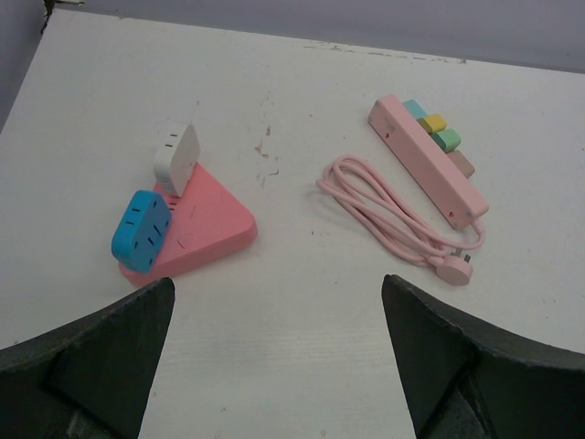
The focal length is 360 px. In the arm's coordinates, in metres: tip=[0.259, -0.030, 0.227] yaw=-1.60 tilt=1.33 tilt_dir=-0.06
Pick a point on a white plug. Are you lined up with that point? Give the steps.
White plug: at (177, 155)
Where the gripper would land, going straight down: (253, 354)
Offset right in the picture ~ -0.084 m
Offset up in the picture ~ 0.163 m
Picture right, in the arm's axes = (cos(yaw), sin(yaw)) = (cos(-1.60), sin(-1.60)) = (-0.029, -1.000)
Picture up, in the arm's axes = (-sin(yaw), cos(yaw)) = (1.000, -0.029)
Move = offset right * picture right + offset up * picture up = -0.084 * (-0.029, -1.000) + 0.163 * (1.000, -0.029) = (0.165, 0.079) m
New position = tip + move = (0.259, -0.030) + (0.165, 0.079) = (0.424, 0.049) m
Distance to move = sqrt(0.165**2 + 0.079**2) = 0.183 m
Lined up (within 0.02 m)? 0.183 >= 0.02, so no
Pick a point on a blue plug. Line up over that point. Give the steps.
Blue plug: at (141, 232)
Where the gripper would land, going straight down: (253, 354)
Offset right in the picture ~ -0.100 m
Offset up in the picture ~ 0.082 m
Picture right, in the arm's axes = (cos(yaw), sin(yaw)) = (cos(-1.60), sin(-1.60)) = (-0.029, -1.000)
Picture up, in the arm's axes = (-sin(yaw), cos(yaw)) = (1.000, -0.029)
Move = offset right * picture right + offset up * picture up = -0.100 * (-0.029, -1.000) + 0.082 * (1.000, -0.029) = (0.085, 0.098) m
New position = tip + move = (0.259, -0.030) + (0.085, 0.098) = (0.344, 0.068) m
Distance to move = sqrt(0.085**2 + 0.098**2) = 0.130 m
Lined up to begin with (within 0.02 m)? 0.130 >= 0.02, so no
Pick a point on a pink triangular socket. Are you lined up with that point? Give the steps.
Pink triangular socket: at (212, 226)
Where the gripper would land, going straight down: (253, 354)
Offset right in the picture ~ -0.048 m
Offset up in the picture ~ 0.113 m
Picture right, in the arm's axes = (cos(yaw), sin(yaw)) = (cos(-1.60), sin(-1.60)) = (-0.029, -1.000)
Picture up, in the arm's axes = (-sin(yaw), cos(yaw)) = (1.000, -0.029)
Move = offset right * picture right + offset up * picture up = -0.048 * (-0.029, -1.000) + 0.113 * (1.000, -0.029) = (0.114, 0.045) m
New position = tip + move = (0.259, -0.030) + (0.114, 0.045) = (0.373, 0.015) m
Distance to move = sqrt(0.114**2 + 0.045**2) = 0.123 m
Lined up (within 0.02 m)? 0.123 >= 0.02, so no
